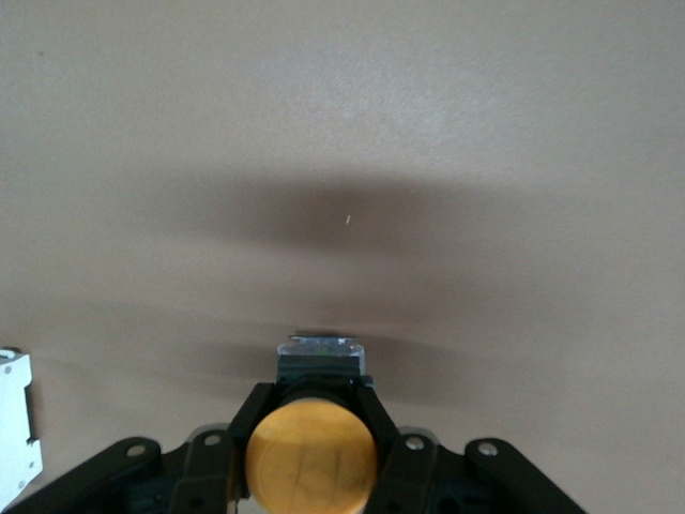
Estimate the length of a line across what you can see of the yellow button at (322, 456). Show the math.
Actual span ≈ 3.9 cm
Edges: (246, 456), (376, 456)
Apparent span = 376 − 246 = 130 px
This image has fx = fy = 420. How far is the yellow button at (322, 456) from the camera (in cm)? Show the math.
Distance from the camera = focal length × actual span ÷ apparent span = 420 × 3.9 ÷ 130 = 12.6 cm
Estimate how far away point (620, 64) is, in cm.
16.6
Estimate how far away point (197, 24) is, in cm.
17.4
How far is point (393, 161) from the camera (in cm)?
18.1
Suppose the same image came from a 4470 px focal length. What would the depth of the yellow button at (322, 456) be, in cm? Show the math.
Distance from the camera = focal length × actual span ÷ apparent span = 4470 × 3.9 ÷ 130 = 134.1 cm
